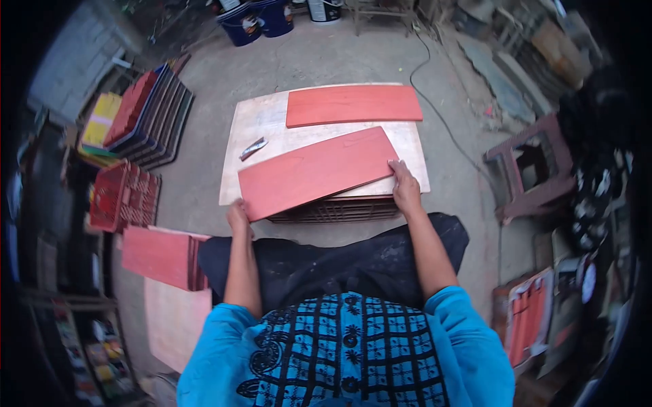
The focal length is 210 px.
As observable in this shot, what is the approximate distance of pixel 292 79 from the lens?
1060 millimetres

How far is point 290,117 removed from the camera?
590mm

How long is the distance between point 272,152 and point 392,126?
36.5 cm

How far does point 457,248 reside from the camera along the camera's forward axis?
409 millimetres

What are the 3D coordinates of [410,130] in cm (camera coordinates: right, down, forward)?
(24.2, -23.1, 55.3)

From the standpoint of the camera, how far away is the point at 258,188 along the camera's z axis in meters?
0.51

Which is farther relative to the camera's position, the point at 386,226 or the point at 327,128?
the point at 386,226

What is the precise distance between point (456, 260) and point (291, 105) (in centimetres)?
63.6

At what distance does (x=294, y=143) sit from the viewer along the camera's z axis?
58.4cm

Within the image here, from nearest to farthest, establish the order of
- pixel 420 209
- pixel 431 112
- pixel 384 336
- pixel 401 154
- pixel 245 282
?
pixel 384 336 < pixel 245 282 < pixel 420 209 < pixel 401 154 < pixel 431 112

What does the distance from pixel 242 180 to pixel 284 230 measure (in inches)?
14.93

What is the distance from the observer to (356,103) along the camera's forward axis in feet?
1.89

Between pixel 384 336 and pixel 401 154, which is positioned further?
pixel 401 154

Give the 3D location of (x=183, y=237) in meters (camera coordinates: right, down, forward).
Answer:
(-0.379, 0.076, 0.443)

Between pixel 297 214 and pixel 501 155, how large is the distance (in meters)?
0.93

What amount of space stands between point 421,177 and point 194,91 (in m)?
1.60

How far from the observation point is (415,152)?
21.28 inches

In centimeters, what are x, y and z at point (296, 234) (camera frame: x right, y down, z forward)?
(-13.0, 10.5, 84.0)

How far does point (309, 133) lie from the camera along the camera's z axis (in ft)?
1.92

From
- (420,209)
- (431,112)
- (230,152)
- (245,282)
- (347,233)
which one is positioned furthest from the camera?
(431,112)

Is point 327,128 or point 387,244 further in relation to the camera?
point 327,128

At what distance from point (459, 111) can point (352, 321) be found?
1.16 meters

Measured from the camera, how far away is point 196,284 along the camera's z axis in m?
0.46
